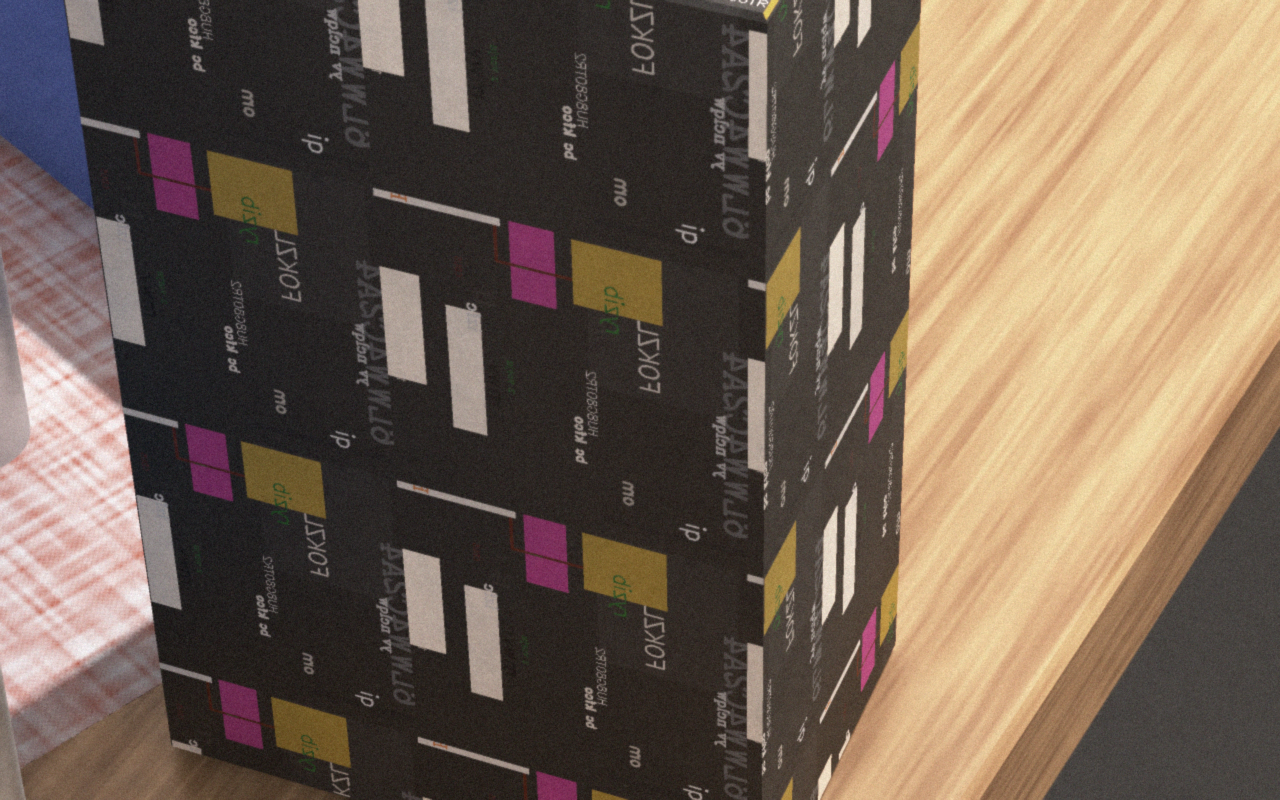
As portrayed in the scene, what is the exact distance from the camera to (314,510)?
543 millimetres

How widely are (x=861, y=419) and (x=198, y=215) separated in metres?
0.101

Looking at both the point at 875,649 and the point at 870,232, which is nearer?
the point at 870,232

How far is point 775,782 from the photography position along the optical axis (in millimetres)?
552

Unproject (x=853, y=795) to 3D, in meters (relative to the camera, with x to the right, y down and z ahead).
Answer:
(0.033, 0.060, 0.584)

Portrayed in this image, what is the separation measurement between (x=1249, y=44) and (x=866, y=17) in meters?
0.243

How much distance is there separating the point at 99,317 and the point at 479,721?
0.476ft

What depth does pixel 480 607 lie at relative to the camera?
0.543m

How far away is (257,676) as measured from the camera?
573 mm

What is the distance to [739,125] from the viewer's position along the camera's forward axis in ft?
1.531

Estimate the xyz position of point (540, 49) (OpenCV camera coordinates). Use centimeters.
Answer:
(-1.2, -4.3, 47.1)

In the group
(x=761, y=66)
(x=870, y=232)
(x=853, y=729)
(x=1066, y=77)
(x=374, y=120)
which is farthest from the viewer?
(x=1066, y=77)

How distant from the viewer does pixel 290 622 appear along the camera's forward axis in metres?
0.562

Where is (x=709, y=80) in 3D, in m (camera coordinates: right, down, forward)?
(0.008, -0.039, 0.464)

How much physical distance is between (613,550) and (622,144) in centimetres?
7.2

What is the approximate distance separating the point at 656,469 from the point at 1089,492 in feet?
0.464

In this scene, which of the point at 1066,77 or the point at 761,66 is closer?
the point at 761,66

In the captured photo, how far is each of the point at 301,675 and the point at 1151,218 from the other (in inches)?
7.81

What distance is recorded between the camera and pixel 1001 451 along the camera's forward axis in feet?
2.102

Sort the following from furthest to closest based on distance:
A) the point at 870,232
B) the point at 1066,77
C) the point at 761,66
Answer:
the point at 1066,77
the point at 870,232
the point at 761,66

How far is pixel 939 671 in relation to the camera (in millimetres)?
603

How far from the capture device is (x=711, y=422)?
502 millimetres

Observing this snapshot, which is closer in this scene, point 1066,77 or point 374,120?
point 374,120
